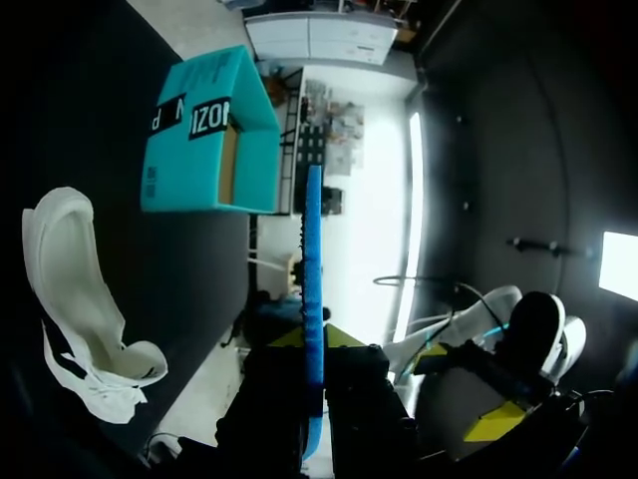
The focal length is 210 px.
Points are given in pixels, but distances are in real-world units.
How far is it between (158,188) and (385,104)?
3909mm

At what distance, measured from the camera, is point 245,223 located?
811mm

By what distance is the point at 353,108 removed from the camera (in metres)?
2.98

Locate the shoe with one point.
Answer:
(75,289)

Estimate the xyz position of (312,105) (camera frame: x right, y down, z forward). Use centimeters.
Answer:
(-10.6, -214.8, 273.2)

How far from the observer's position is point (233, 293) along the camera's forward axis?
0.72m

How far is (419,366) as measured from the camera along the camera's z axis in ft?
0.49

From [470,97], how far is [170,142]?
12.610 ft

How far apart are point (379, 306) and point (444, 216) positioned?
1819 millimetres

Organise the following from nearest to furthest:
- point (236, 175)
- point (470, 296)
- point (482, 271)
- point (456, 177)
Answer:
point (236, 175)
point (482, 271)
point (470, 296)
point (456, 177)

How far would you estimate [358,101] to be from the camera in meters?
2.96

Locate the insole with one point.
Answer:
(313, 299)

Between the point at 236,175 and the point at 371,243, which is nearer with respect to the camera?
the point at 236,175

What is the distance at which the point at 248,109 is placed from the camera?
1.471 ft

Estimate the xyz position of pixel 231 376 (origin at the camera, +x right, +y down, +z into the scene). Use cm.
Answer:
(-117.1, 176.0, 224.0)

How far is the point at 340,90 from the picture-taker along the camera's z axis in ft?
9.54

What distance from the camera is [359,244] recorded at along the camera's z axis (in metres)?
3.21

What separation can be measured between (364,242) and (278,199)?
4.819 ft
